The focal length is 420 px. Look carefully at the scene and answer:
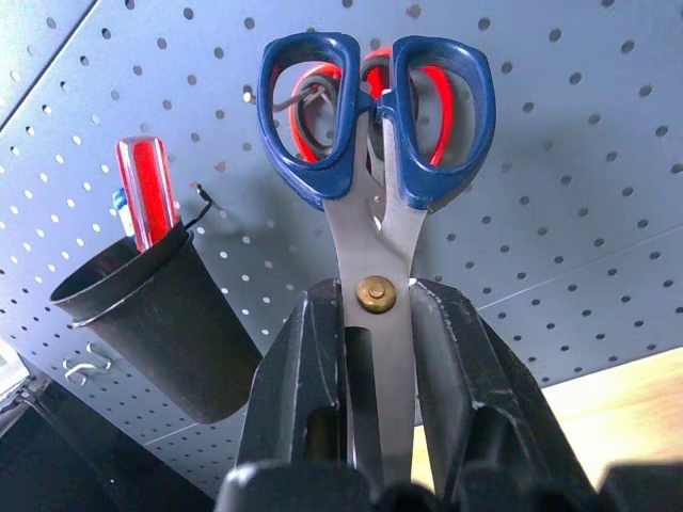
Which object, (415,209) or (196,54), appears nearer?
(415,209)

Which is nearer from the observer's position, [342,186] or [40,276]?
[342,186]

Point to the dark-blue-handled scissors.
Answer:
[374,138]

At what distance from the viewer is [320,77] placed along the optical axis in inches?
8.80

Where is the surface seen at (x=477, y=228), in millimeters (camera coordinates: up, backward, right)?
(19, -274, 89)

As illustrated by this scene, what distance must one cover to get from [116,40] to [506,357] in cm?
28.0

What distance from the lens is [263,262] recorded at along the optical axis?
31.5 centimetres

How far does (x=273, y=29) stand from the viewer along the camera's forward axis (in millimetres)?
228

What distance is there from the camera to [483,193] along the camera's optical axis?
26.0cm

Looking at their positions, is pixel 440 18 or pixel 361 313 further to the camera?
pixel 440 18

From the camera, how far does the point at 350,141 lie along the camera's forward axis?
0.350 ft

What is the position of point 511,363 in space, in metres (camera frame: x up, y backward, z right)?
(-0.018, -0.070, 0.029)

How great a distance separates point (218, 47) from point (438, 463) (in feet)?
0.80

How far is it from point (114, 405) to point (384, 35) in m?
0.49

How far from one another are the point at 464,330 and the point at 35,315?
47.3 centimetres

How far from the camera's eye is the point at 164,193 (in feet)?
0.82

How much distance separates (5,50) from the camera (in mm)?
261

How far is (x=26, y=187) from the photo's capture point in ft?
1.05
